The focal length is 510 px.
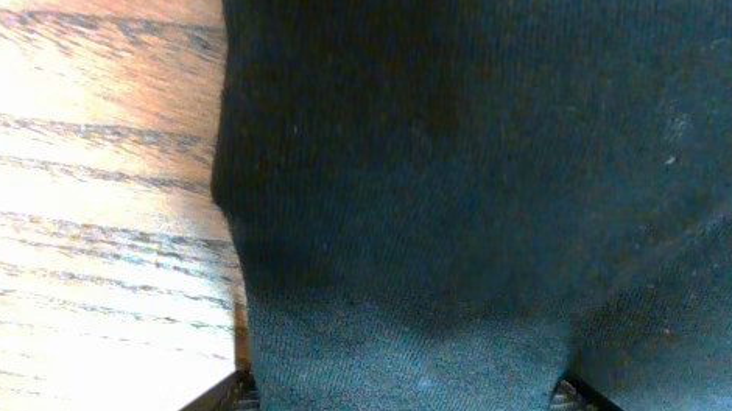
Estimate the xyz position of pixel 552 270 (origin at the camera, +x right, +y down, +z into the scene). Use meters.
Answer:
(0.030, 0.010, 0.079)

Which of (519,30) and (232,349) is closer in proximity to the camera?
(519,30)

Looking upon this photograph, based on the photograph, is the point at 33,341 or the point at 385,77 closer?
the point at 385,77

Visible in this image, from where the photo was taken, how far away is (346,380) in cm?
9.2

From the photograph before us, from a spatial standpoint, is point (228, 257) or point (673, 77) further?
point (228, 257)

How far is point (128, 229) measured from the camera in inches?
3.22

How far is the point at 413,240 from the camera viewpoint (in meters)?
0.08

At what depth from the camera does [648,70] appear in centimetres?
6.3

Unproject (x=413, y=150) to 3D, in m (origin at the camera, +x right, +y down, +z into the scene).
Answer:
(0.007, -0.008, 0.071)

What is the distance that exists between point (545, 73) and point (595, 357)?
54mm

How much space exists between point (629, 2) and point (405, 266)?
1.88 inches

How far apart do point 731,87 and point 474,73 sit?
0.03 metres

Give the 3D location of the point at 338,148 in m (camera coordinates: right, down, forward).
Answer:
(-0.004, -0.008, 0.072)

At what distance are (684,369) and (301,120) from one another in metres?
0.08

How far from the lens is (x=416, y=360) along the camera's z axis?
89mm

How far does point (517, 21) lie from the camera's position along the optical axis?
0.201 ft

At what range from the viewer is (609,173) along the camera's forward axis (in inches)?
2.77

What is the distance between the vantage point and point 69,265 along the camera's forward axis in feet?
0.28

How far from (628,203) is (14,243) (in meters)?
0.10

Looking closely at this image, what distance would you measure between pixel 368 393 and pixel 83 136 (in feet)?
0.21

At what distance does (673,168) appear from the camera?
0.07 m
